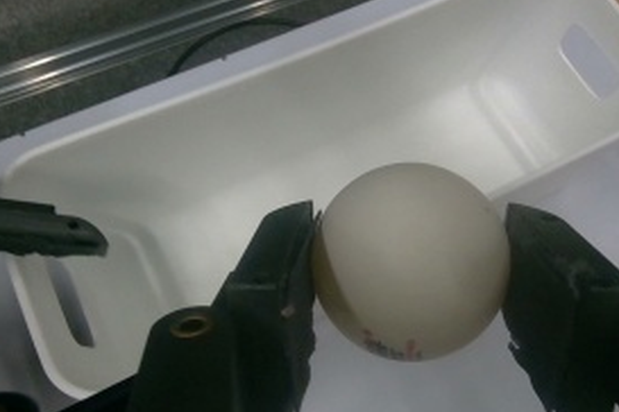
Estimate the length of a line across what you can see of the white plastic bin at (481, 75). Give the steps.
Physical size: about 27.7 cm
Edge pixels: (16, 291), (613, 3)
Size in the image = sqrt((613 - 16)^2 + (291 - 3)^2) = 663 px
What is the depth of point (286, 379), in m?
0.08
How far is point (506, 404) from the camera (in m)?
0.26
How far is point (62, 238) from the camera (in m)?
0.16
